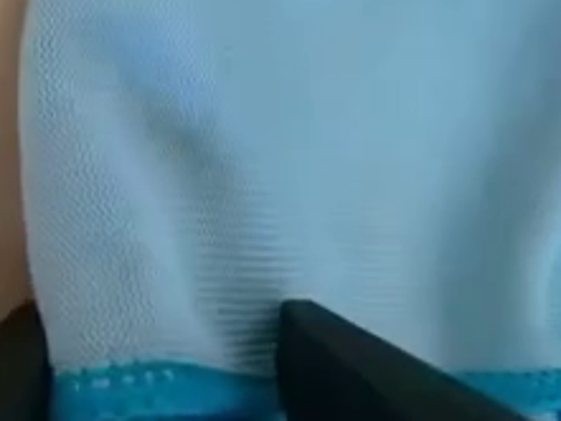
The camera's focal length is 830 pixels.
In the comparison between the spot at x=151, y=209 and the spot at x=376, y=29, the closer to the camera is the spot at x=151, y=209.
In the comparison between the spot at x=265, y=234 and the spot at x=526, y=226, the closer to the camera is the spot at x=265, y=234.
As the crow flies, the spot at x=364, y=318 to the spot at x=265, y=234 is 2 cm.
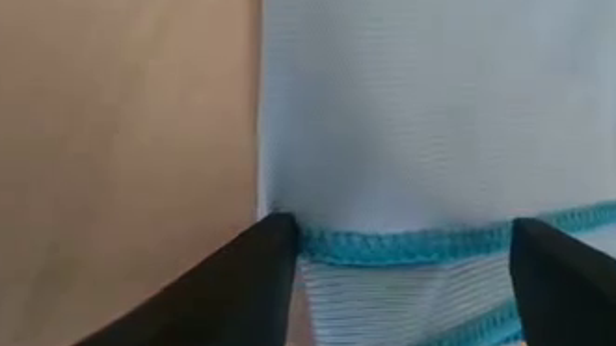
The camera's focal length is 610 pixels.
In the comparison between the spot at x=38, y=199 and the spot at x=311, y=332, the closer to the camera is the spot at x=38, y=199.
As the crow flies, the spot at x=107, y=294 to the spot at x=298, y=192 is 3 cm.
